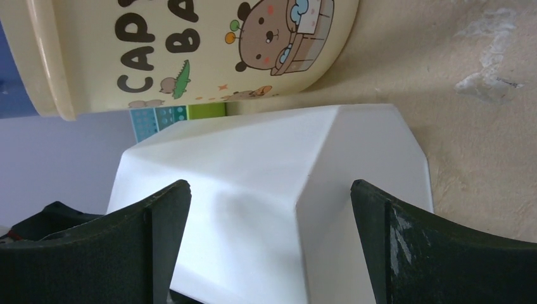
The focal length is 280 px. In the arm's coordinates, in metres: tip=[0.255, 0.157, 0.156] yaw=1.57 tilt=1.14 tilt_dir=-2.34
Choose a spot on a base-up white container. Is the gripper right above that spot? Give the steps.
Base-up white container: pixel (271, 166)
Spot straight below the gripper: (270, 184)
Offset right in the picture ≈ -0.008 m
Offset up in the picture ≈ 0.008 m
Picture right, in the arm's axes = (cos(yaw), sin(yaw)) = (cos(1.57), sin(1.57)) = (0.001, 1.000)
Picture up, in the arm's axes = (-sin(yaw), cos(yaw)) = (-1.000, 0.001)
Move = offset right × picture right + offset up × picture up = -0.008 × (0.001, 1.000) + 0.008 × (-1.000, 0.001) = (-0.008, -0.008) m
Goal = tip + move = (0.255, 0.157) + (-0.008, -0.008) = (0.247, 0.149) m
Distance to move = √((-0.008)² + (-0.008)²) = 0.011 m
Lined up (within 0.02 m)? 0.011 < 0.02, so yes
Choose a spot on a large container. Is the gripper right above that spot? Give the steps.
Large container: pixel (111, 55)
Spot straight below the gripper: (270, 184)
Offset right in the picture ≈ -0.067 m
Offset up in the picture ≈ 0.070 m
Picture right, in the arm's axes = (cos(yaw), sin(yaw)) = (cos(1.57), sin(1.57)) = (0.001, 1.000)
Picture up, in the arm's axes = (-sin(yaw), cos(yaw)) = (-1.000, 0.001)
Move = offset right × picture right + offset up × picture up = -0.067 × (0.001, 1.000) + 0.070 × (-1.000, 0.001) = (-0.070, -0.067) m
Goal = tip + move = (0.255, 0.157) + (-0.070, -0.067) = (0.185, 0.090) m
Distance to move = √((-0.070)² + (-0.067)²) = 0.097 m
Lined up (within 0.02 m)? 0.097 ≥ 0.02, so no
